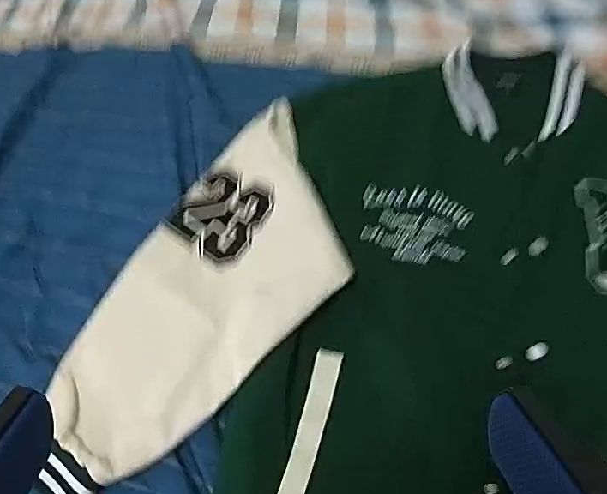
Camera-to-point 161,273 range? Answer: Depth: 526 millimeters.
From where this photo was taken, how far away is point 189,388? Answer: That's 468 millimeters.
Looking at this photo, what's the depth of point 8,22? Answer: That's 743 millimeters.
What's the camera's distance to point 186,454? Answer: Maybe 443 millimeters.
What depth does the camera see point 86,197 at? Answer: Estimated at 582 millimeters.
